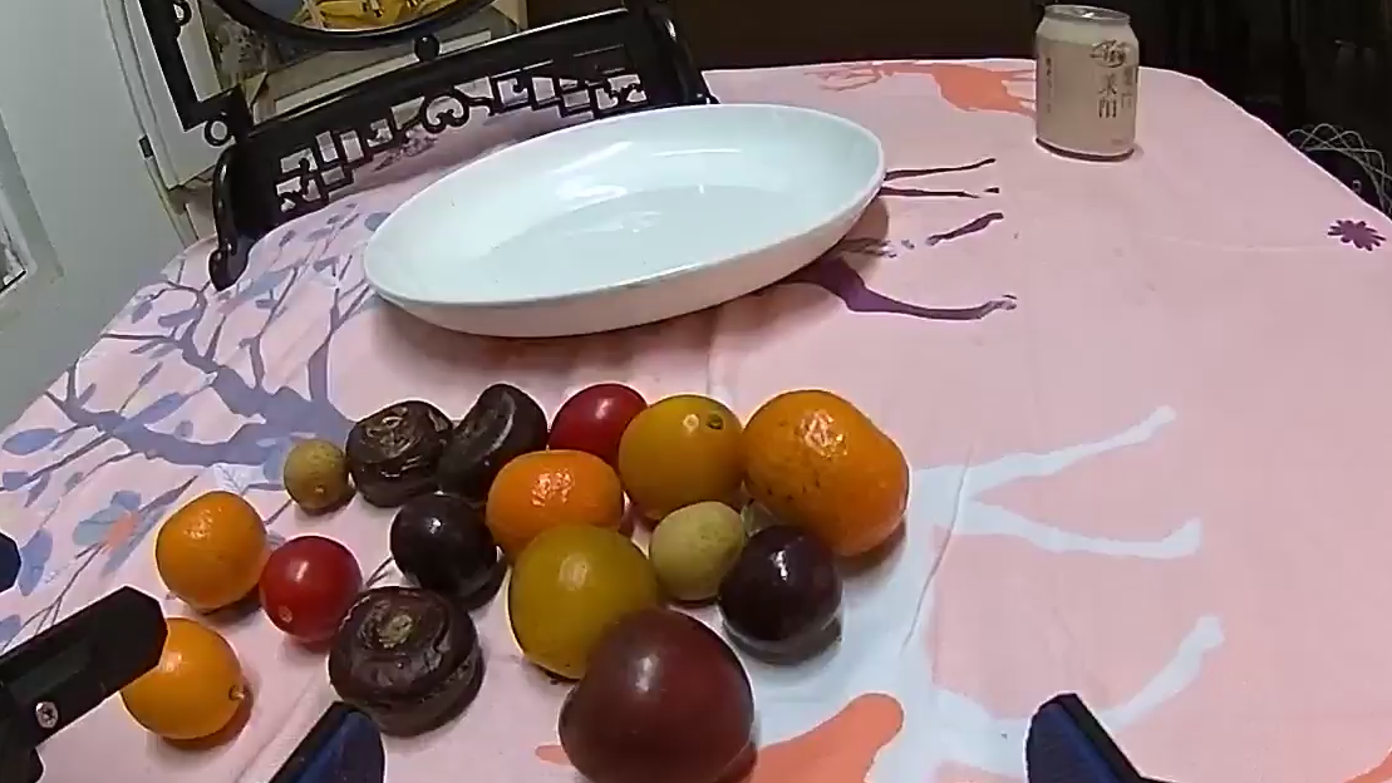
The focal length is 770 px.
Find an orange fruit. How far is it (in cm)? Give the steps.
Position in the image: (829, 473)
Edge pixels: (752, 417), (900, 522)
Apparent span = √((900 - 752)² + (522 - 417)²) = 181 px
Actual span ≈ 4.5 cm
Distance = focal length × actual span / apparent span = 770 × 4.5 / 181 = 19.1 cm
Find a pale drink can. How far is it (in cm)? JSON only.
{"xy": [1086, 48], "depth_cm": 35.0}
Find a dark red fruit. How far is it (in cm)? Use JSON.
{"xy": [313, 580], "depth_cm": 19.6}
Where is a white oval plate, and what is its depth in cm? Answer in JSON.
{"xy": [660, 212], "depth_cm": 38.3}
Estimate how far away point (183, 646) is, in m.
0.176
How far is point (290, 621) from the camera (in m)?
0.193
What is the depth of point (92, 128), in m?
0.936
